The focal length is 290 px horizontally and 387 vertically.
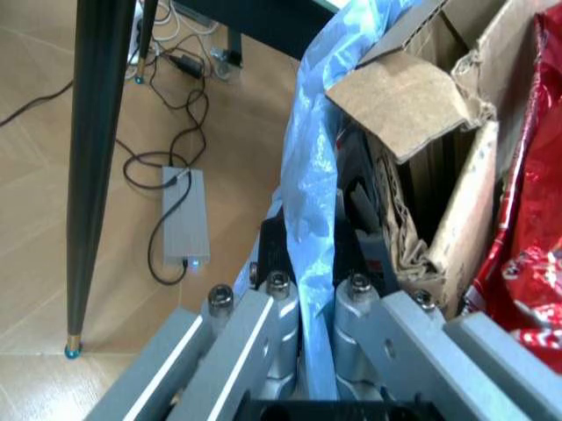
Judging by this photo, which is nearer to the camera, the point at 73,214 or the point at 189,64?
the point at 73,214

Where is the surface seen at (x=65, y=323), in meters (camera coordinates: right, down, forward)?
(-0.523, 0.198, 0.693)

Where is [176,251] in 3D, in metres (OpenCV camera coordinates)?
(-0.307, 0.082, 0.856)

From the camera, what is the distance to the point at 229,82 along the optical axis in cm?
134.2

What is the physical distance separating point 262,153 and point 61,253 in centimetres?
75.0

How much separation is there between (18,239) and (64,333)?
22.8 centimetres

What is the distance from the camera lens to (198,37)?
1.380m

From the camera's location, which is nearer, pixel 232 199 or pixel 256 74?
pixel 232 199

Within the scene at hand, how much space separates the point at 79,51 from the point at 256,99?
111.9cm

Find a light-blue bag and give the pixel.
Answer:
(312,167)

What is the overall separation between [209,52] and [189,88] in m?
0.244

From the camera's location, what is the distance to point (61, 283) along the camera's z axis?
71.9 centimetres

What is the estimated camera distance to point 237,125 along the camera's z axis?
1.239 meters

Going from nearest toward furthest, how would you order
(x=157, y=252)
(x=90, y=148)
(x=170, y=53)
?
(x=90, y=148), (x=157, y=252), (x=170, y=53)

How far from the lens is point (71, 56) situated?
1029 mm

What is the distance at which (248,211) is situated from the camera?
3.522 ft

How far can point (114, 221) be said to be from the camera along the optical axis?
2.775 feet

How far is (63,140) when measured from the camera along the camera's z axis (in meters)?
0.885
